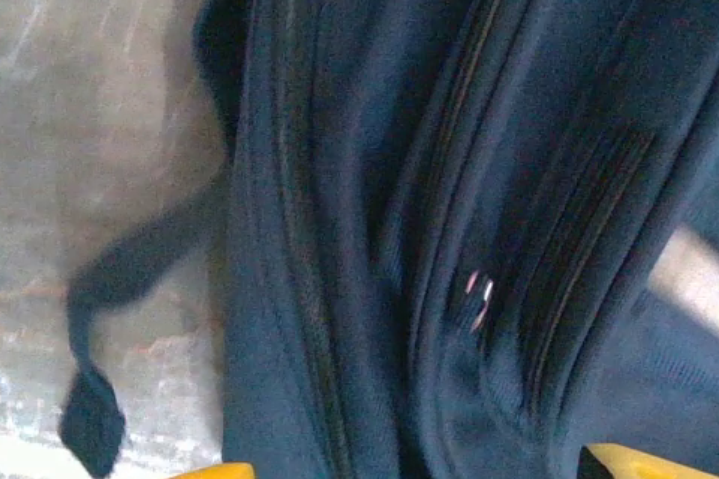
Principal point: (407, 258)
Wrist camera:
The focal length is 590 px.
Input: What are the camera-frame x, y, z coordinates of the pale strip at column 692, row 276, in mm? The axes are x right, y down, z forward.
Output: (75, 5, 155)
